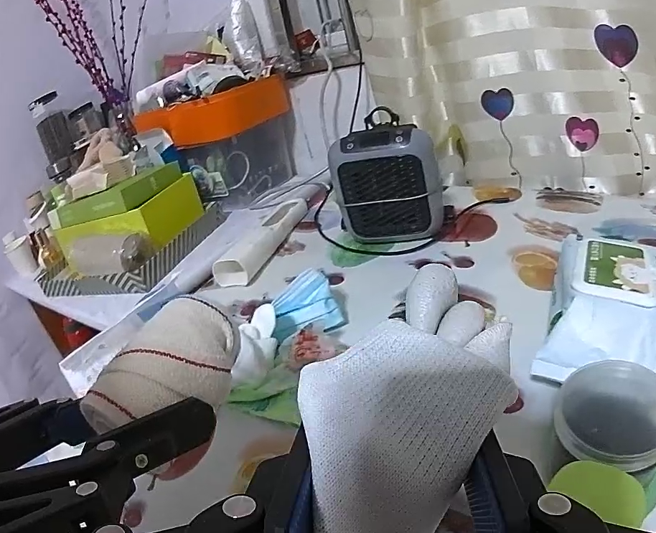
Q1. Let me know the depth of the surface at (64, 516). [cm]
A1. 8.4

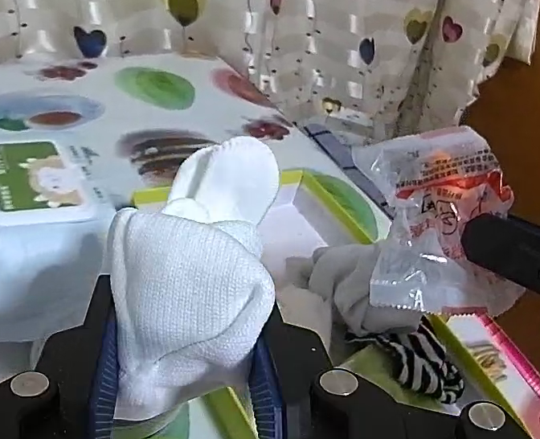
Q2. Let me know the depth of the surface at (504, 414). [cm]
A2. 7.4

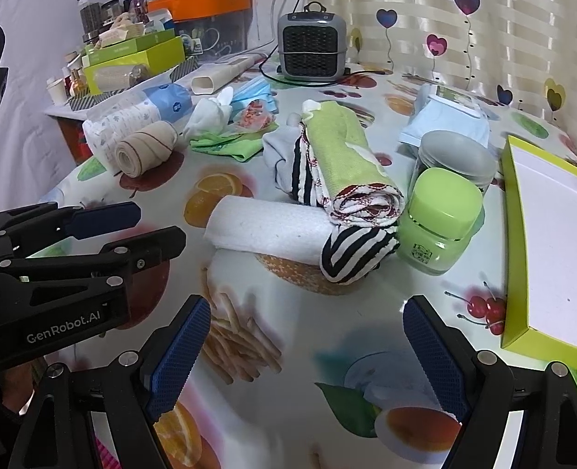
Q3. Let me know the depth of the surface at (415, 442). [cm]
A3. 11.5

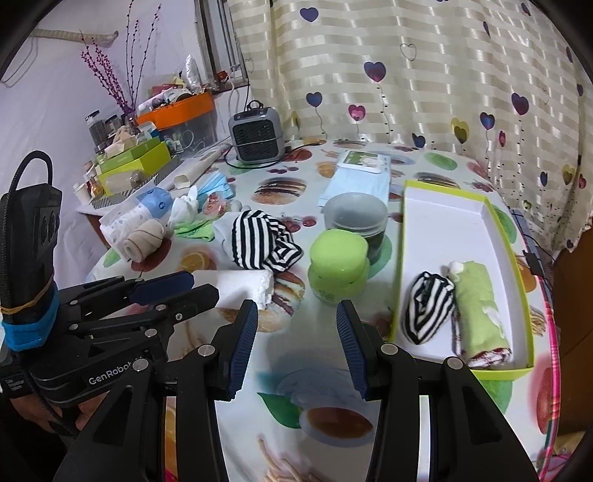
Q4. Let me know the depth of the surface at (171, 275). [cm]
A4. 16.9

